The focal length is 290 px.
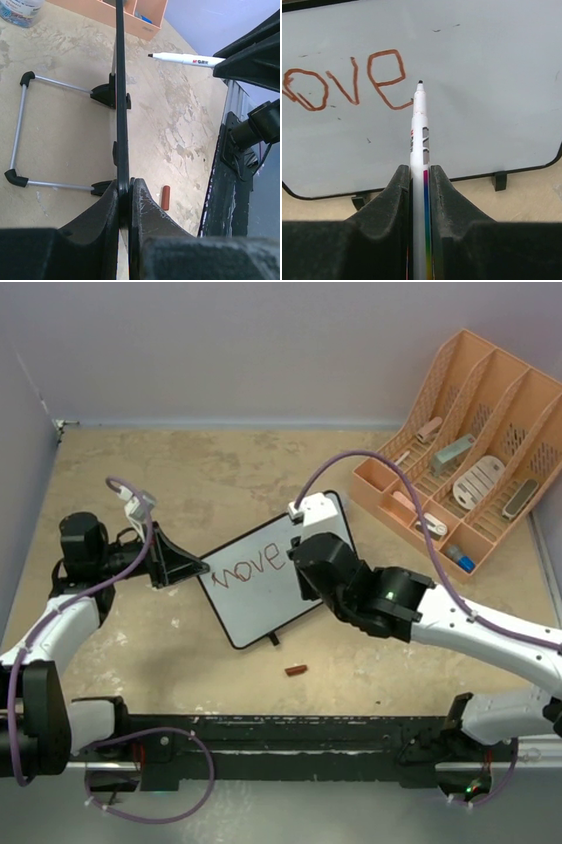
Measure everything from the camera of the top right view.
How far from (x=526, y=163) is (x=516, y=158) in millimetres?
18

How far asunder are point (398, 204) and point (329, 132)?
17.8 centimetres

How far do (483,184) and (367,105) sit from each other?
0.598ft

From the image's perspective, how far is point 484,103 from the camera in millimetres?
238

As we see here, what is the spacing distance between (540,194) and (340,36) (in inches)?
11.12

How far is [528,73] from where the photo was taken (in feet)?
0.718

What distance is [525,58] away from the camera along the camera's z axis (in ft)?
0.685

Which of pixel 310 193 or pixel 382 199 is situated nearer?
pixel 382 199

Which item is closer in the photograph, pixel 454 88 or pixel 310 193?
pixel 454 88

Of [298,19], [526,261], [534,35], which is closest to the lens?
[526,261]

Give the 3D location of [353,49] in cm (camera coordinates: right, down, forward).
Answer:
(-4.6, -6.1, 19.3)

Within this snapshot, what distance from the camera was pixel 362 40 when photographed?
18.9 cm

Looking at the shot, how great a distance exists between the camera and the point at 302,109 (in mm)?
228

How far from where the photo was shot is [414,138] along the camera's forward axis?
0.152 meters

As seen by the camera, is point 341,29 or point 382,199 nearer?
point 382,199

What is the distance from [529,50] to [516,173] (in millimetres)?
179

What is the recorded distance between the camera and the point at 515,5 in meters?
0.180

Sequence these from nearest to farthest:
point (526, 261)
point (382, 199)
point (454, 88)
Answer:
point (526, 261)
point (382, 199)
point (454, 88)

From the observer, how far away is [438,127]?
0.254 metres

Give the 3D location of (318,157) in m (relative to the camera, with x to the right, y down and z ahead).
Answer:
(-0.099, 0.017, 0.272)

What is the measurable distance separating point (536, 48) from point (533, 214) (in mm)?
211

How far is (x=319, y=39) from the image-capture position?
186mm

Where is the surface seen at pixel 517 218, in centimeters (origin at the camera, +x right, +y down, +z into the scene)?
(11.4, 9.4, 33.7)
